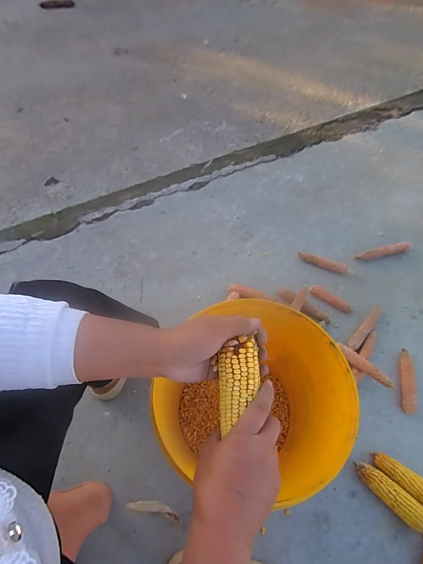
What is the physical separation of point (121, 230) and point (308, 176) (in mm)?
725

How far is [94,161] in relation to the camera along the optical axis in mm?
1126

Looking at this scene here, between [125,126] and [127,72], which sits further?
[127,72]

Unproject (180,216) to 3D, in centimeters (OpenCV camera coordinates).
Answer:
(-10.9, -20.4, 100.9)

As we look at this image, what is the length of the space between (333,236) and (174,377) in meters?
0.874

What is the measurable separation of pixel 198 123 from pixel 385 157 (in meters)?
0.775

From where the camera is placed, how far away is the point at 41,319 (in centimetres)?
26.2

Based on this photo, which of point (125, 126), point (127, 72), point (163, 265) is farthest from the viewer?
point (127, 72)

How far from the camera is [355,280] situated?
0.884m

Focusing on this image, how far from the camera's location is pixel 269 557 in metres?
0.486

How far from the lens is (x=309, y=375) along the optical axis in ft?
1.678

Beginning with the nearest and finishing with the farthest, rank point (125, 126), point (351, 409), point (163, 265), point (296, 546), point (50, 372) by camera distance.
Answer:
point (50, 372), point (351, 409), point (296, 546), point (163, 265), point (125, 126)

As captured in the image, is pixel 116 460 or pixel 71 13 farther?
pixel 71 13

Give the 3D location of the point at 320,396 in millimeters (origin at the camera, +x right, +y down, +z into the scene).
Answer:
(196, 215, 467)

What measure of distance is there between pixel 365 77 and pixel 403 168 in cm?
60.3

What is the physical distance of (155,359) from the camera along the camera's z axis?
0.272 metres

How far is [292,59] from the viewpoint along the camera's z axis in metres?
1.614

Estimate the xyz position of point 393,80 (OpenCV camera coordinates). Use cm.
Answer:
(85.0, -90.0, 148.8)

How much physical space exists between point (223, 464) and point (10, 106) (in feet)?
5.255

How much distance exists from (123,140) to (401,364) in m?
1.262

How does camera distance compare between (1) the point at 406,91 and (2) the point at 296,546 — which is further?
(1) the point at 406,91

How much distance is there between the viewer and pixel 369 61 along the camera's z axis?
1.561 metres

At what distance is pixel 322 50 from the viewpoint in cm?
161.4
